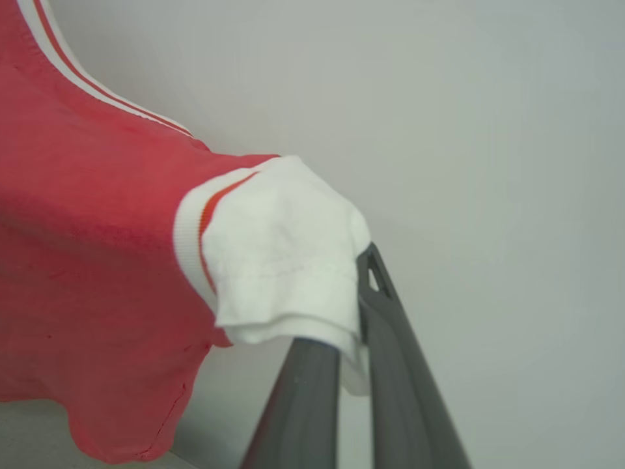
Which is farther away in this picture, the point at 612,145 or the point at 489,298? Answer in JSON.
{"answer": "point at 489,298"}
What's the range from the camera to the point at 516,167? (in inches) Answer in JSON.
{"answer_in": 10.2}
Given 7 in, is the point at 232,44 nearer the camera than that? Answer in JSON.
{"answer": false}
